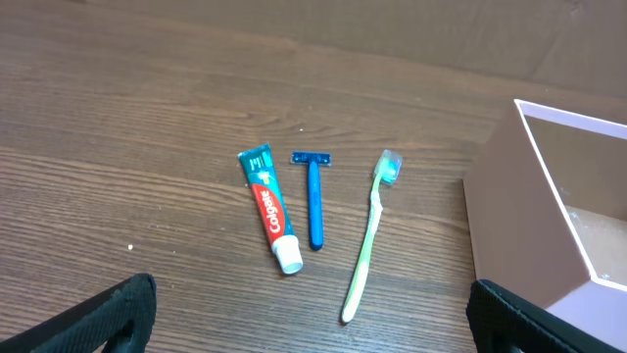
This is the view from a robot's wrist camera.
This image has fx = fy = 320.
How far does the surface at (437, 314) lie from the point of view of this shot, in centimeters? I'd estimate 23.9 centimeters.
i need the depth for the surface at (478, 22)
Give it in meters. Roughly 0.522 meters.
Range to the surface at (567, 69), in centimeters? 55.9 centimeters.
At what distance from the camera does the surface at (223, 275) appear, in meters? I'd say 0.237 meters.
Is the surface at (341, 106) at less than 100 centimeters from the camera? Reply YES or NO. YES
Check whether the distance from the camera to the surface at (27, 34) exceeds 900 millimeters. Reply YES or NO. NO
